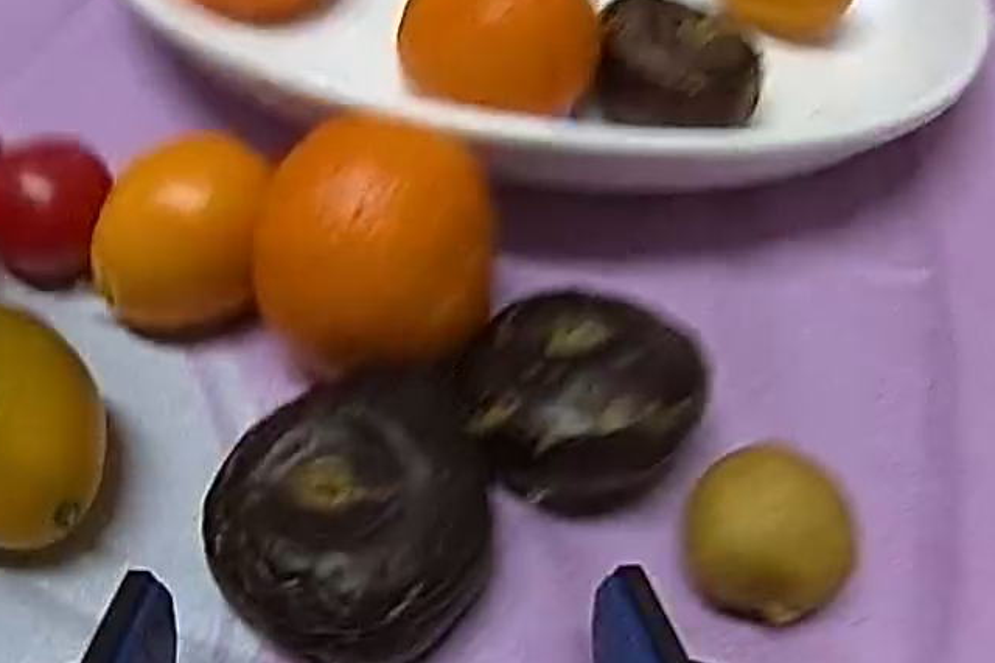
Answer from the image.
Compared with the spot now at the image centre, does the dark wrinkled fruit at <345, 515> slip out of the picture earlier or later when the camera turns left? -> later
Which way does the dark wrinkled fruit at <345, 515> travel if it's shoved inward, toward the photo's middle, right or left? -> right
